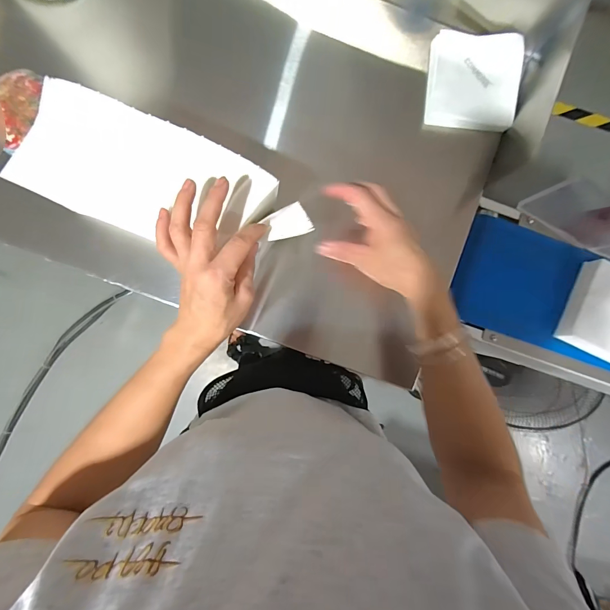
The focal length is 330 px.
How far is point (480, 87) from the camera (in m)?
0.440
